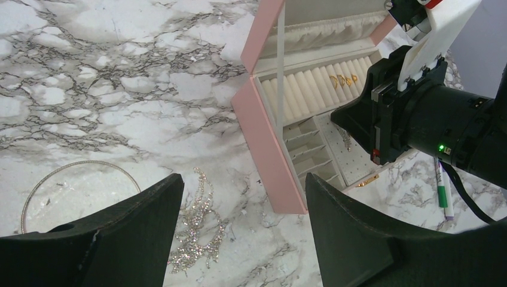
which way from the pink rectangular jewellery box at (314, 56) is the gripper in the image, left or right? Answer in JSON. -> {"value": "left"}
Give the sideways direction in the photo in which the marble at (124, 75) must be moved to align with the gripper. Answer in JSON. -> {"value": "right"}
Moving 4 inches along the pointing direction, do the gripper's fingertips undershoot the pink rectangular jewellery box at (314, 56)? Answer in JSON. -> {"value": true}
